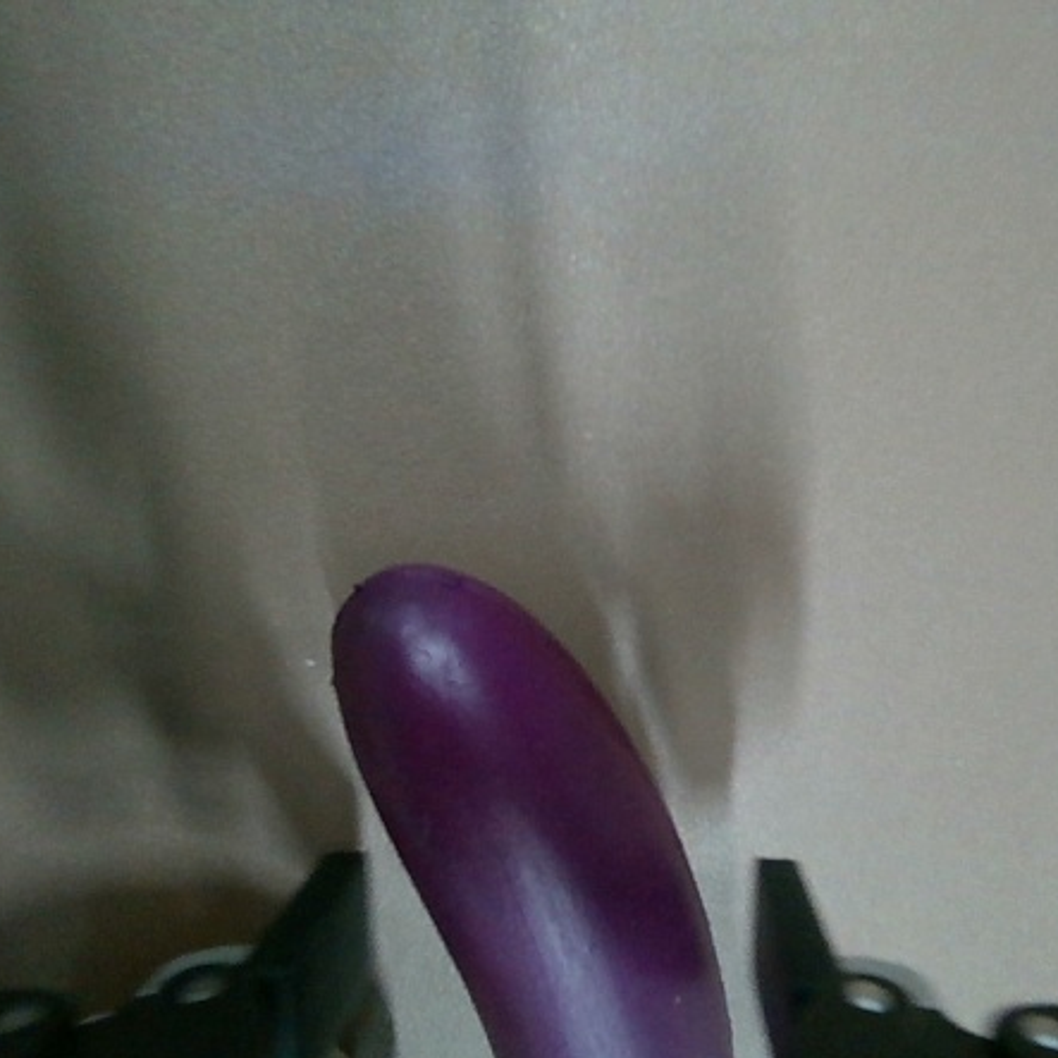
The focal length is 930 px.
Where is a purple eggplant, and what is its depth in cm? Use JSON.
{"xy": [524, 813], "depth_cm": 12.8}
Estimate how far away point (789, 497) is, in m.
0.151
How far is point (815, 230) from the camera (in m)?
0.138
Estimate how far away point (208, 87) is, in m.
0.119
